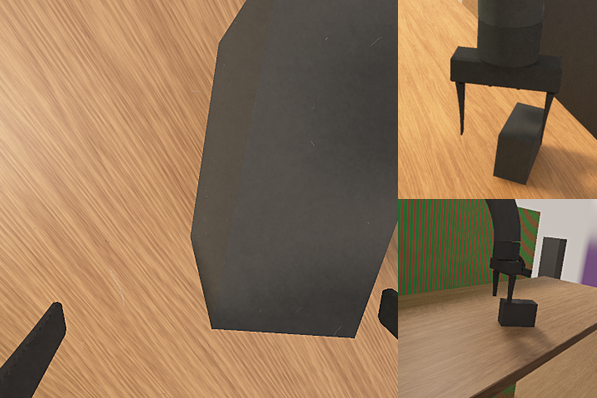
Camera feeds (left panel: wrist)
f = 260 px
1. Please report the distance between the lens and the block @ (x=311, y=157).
Approximately 0.070 meters.
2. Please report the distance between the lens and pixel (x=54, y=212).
Approximately 0.133 meters.
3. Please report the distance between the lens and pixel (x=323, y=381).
Approximately 0.189 meters.
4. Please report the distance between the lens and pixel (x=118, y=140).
Approximately 0.127 meters.
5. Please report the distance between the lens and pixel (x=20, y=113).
Approximately 0.118 meters.
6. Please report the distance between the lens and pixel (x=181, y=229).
Approximately 0.145 meters.
